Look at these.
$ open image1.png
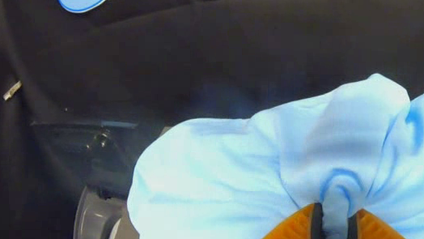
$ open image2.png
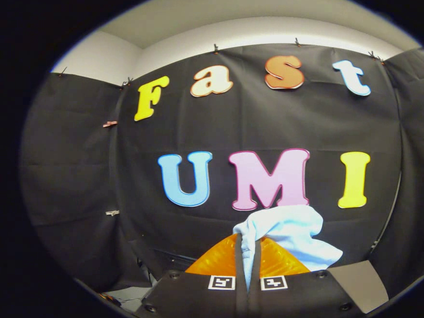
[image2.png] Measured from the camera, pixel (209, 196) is 72.6 cm away.
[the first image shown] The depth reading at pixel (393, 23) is 37.0 cm.
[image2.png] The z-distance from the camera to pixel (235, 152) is 68.7 cm.
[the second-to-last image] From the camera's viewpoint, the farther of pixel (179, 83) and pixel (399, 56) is pixel (179, 83).
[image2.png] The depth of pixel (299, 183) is 57.3 cm.
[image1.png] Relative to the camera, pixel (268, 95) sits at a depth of 59.5 cm.
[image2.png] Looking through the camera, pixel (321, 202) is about 52.6 cm away.
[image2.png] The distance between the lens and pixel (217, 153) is 72.1 cm.
